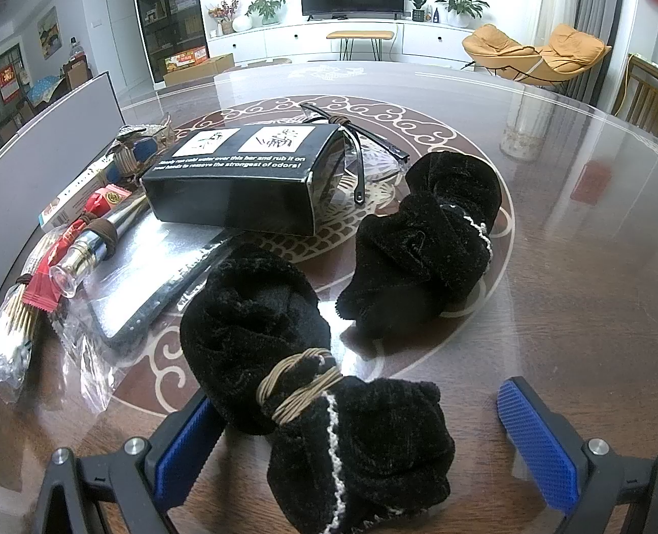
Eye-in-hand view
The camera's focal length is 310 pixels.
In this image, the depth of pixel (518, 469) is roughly 7 centimeters.
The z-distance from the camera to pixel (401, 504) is 6 centimeters.
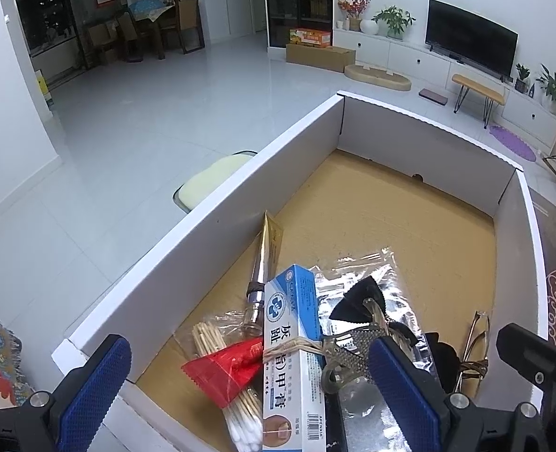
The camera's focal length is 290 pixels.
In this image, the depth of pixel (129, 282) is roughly 18 centimeters.
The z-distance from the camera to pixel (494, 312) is 27 centimeters.
